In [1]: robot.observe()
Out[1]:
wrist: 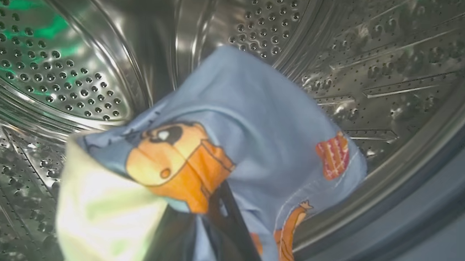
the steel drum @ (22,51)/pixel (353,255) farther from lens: steel drum @ (22,51)
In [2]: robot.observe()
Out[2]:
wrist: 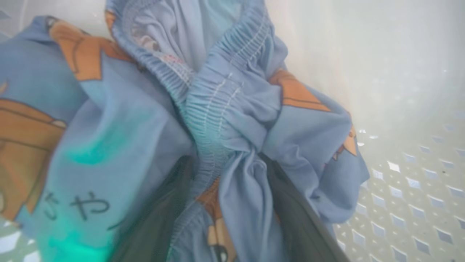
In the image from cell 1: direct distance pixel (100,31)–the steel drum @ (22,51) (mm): 102
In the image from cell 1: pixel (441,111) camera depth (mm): 146
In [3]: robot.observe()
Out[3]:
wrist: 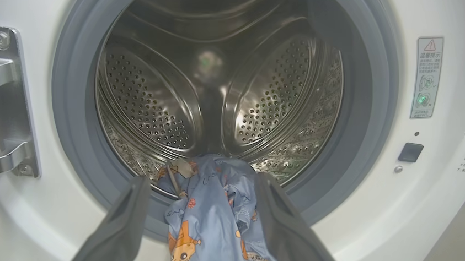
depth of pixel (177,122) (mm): 642
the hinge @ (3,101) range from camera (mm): 223
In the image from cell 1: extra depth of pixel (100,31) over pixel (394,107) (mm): 49
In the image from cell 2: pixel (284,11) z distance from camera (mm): 168
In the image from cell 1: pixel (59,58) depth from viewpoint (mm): 332
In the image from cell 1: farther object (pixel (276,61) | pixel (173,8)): pixel (276,61)
